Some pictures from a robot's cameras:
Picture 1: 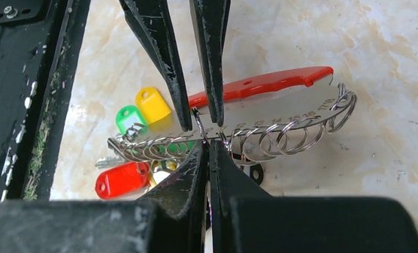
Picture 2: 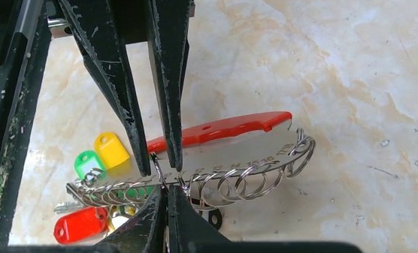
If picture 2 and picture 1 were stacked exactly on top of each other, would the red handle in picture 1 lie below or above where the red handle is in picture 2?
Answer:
Above
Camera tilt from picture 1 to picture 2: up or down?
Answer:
Up
